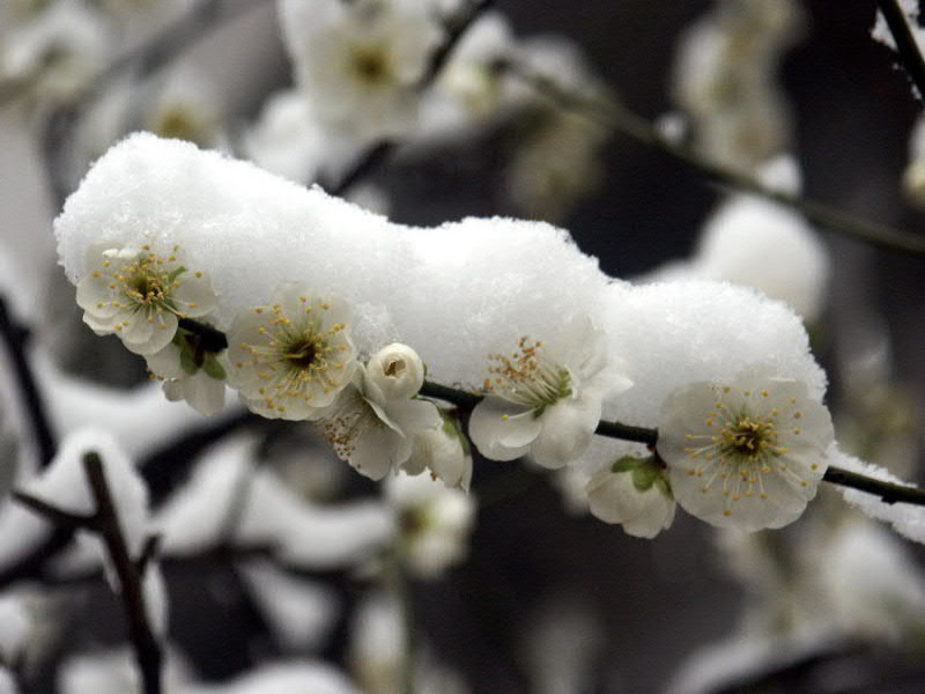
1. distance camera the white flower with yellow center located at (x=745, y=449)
8.3 inches
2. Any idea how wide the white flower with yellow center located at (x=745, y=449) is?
0.9 inches
